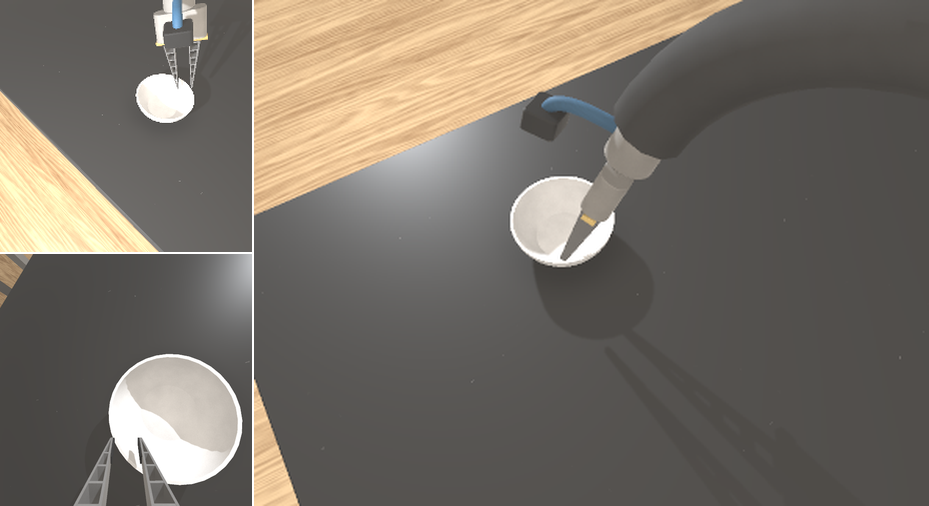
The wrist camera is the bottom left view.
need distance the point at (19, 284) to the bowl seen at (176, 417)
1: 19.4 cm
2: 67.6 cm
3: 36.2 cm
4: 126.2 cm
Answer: 3
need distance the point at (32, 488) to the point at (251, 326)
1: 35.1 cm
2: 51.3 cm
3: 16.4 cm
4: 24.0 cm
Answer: 1
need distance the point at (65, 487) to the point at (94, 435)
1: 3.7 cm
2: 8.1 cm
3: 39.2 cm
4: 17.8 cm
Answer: 2
